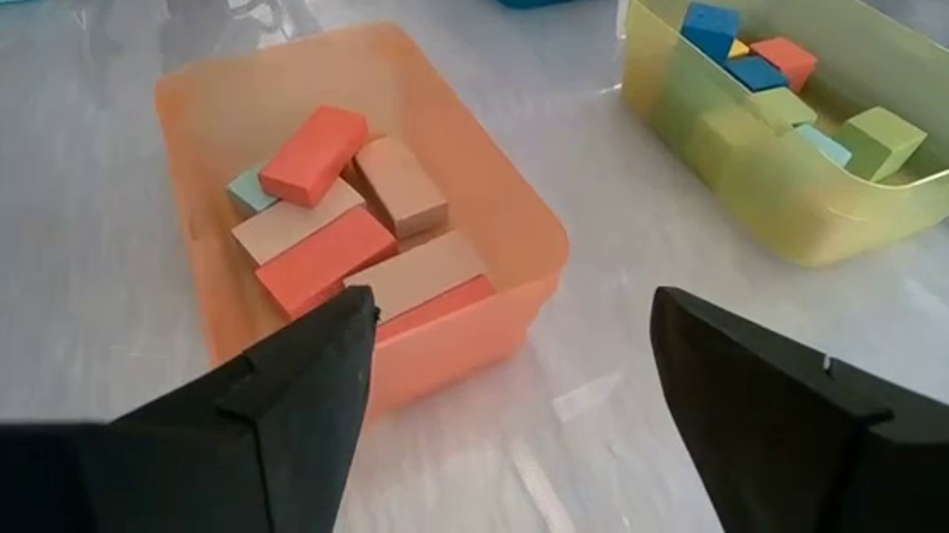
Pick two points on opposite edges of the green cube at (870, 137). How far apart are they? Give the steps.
True size ≈ 3.9 cm
Edge pixels: (849, 119), (902, 165)
Size in the image = √((902 − 849)² + (165 − 119)²) = 70 px
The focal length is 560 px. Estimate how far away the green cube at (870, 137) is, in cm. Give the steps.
Depth = focal length × true size ÷ size in the image = 560 × 3.9 ÷ 70 = 31.2 cm
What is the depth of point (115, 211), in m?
0.30
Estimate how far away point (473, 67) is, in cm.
39.1
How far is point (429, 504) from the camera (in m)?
0.20
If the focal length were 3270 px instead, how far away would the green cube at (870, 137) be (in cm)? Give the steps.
Depth = focal length × true size ÷ size in the image = 3270 × 3.9 ÷ 70 = 182.2 cm
